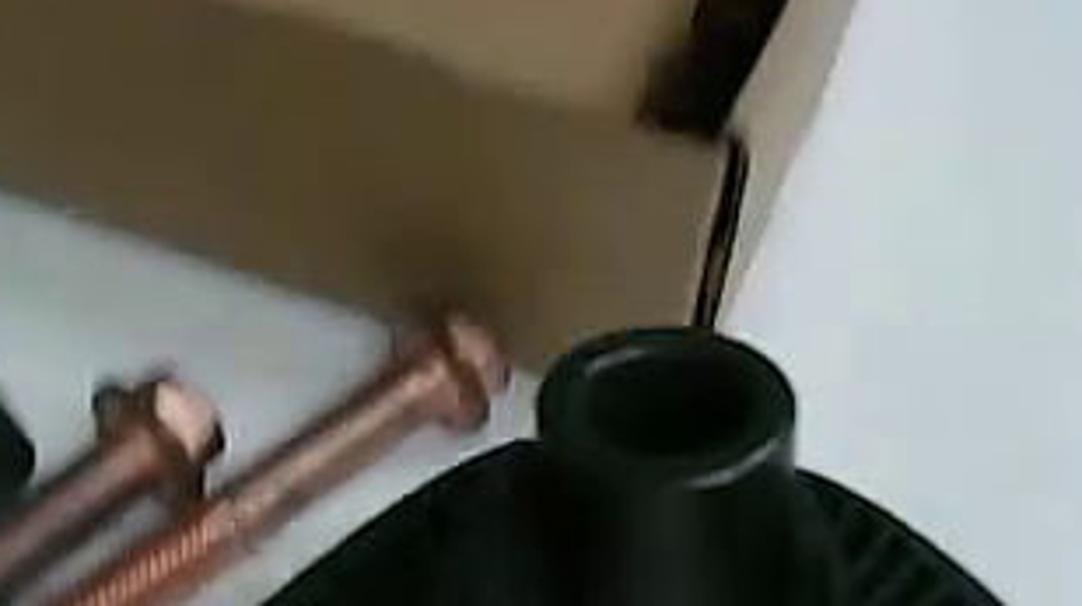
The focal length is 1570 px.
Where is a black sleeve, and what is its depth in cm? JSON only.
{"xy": [674, 485], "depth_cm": 11.3}
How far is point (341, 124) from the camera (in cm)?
23.5
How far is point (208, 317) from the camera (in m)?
0.251
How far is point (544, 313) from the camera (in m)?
0.245
